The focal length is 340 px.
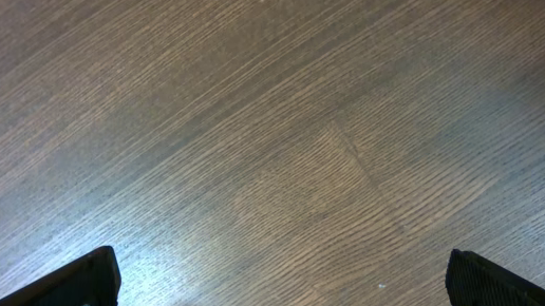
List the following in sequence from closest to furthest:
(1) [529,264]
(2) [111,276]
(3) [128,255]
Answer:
(2) [111,276] < (1) [529,264] < (3) [128,255]

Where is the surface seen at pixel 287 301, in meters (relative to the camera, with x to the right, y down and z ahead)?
(0.011, 0.106, 0.250)

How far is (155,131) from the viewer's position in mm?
268

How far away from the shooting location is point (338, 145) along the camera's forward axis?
0.25 metres

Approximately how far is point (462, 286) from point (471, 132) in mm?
181

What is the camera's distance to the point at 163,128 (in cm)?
26.7

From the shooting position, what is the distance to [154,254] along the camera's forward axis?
0.27 metres

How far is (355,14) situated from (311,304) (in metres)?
0.21

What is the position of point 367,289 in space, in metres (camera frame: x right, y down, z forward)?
(0.067, 0.097, 0.242)

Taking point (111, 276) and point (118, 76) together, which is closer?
point (111, 276)

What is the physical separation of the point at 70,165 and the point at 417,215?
0.27m

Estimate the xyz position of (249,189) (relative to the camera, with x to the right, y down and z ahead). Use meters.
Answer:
(-0.016, 0.027, 0.256)

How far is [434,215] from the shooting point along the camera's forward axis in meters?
0.24

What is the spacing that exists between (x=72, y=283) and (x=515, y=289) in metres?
0.09

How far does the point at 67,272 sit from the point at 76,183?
226mm

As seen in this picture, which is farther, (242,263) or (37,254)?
(37,254)

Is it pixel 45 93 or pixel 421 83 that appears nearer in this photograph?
pixel 421 83

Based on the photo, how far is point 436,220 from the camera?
9.30 inches

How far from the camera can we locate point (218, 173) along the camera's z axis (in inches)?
10.23

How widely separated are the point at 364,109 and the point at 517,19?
0.13 m

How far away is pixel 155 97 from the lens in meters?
0.27

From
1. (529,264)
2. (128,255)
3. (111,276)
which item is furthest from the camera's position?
(128,255)

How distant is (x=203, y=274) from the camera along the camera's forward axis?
25.9 centimetres
